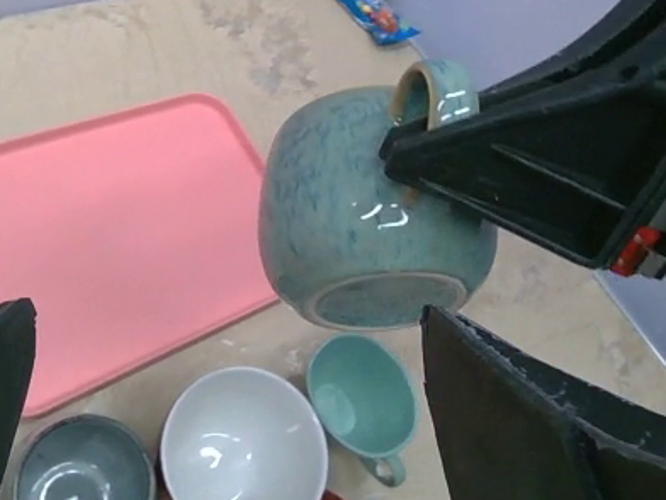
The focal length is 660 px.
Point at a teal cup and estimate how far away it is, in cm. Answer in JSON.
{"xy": [362, 397], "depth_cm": 53.6}
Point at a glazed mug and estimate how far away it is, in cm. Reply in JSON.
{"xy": [359, 249], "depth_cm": 25.0}
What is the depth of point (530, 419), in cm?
9.0
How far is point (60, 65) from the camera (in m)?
0.627
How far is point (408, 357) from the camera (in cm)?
59.5
